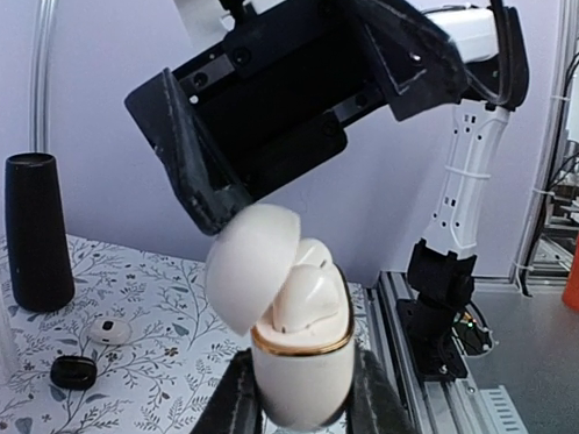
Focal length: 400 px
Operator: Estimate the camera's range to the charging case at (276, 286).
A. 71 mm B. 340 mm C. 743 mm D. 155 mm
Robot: A. 71 mm
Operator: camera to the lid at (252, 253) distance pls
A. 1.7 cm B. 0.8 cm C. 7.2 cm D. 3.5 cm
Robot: C. 7.2 cm
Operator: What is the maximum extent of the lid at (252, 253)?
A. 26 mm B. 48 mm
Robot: A. 26 mm
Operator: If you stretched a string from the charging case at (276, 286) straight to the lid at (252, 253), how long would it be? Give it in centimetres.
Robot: 0.8 cm
